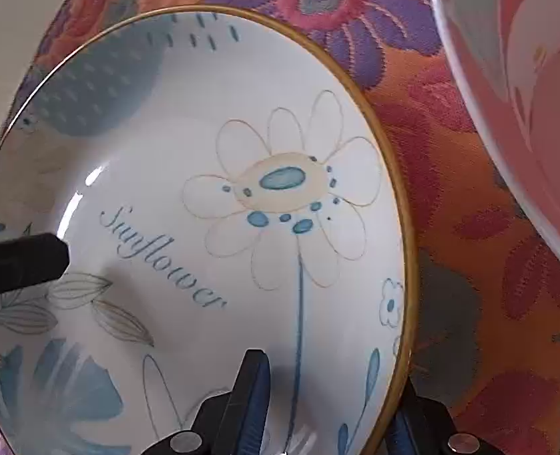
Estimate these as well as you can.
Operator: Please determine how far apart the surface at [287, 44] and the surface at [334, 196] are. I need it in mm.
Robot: It comes to 48 mm.
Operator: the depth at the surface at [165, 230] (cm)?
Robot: It's about 15.4 cm away.
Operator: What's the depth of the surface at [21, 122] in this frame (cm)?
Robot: It's 16.7 cm away.
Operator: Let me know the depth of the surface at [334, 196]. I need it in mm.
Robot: I'd say 120 mm.
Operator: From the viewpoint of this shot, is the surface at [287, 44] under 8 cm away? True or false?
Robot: false
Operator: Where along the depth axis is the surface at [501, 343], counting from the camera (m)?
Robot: About 0.109 m from the camera.
